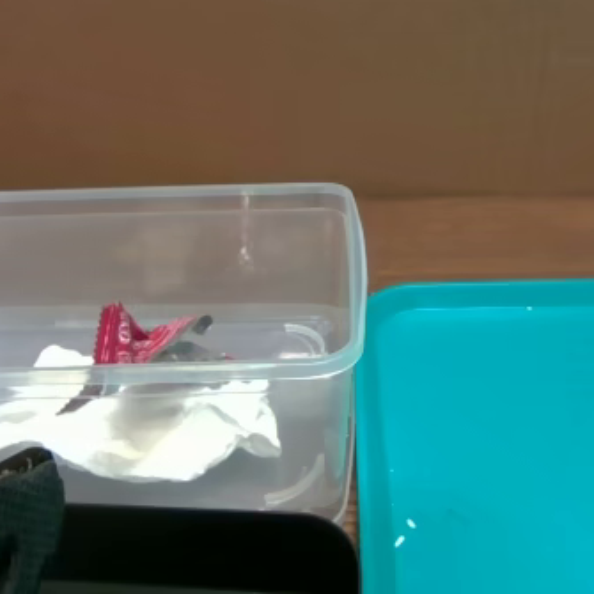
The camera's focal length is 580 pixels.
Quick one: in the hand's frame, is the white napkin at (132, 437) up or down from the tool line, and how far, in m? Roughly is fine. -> down by 0.12 m
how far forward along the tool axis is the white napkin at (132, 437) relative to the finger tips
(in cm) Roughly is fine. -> 14 cm
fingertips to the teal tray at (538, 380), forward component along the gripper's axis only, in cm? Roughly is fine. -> 22 cm
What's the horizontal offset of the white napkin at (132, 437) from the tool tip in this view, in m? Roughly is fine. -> left by 0.10 m
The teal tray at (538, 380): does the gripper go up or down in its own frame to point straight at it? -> down
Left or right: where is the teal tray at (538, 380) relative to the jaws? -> right
